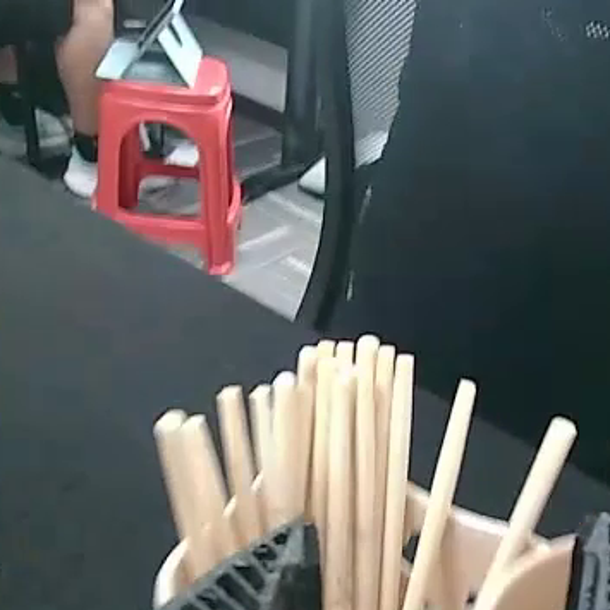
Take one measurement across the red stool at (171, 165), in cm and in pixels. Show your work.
True size ~ 23.4 cm
Edge pixels: (98, 165), (232, 165)
Size in pixels = 232 - 98 = 134 px
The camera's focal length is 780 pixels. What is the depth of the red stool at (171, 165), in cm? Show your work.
Distance from the camera = focal length * true size / size in pixels = 780 * 23.4 / 134 = 136.2 cm
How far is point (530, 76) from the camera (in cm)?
55.9
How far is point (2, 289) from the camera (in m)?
0.462
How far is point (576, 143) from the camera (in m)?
0.570
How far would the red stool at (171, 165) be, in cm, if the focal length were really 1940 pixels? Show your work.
Distance from the camera = focal length * true size / size in pixels = 1940 * 23.4 / 134 = 338.8 cm
